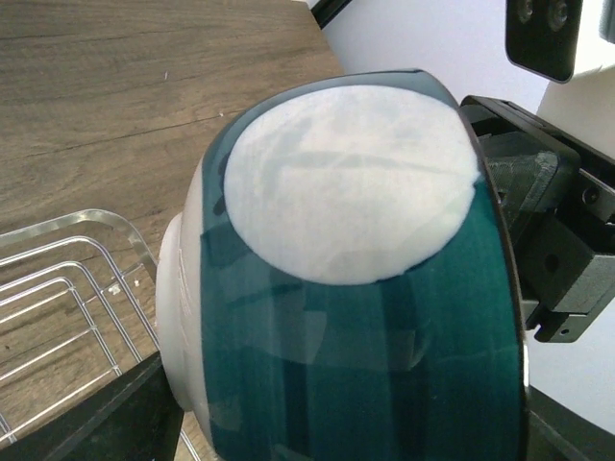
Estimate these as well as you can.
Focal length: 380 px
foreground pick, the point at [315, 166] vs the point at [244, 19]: The point at [315, 166]
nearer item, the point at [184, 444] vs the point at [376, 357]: The point at [376, 357]
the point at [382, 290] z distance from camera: 5.6cm
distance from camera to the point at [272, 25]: 54.9cm
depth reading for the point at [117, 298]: 29.4cm
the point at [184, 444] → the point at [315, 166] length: 30.6cm
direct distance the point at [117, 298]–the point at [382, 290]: 29.1cm
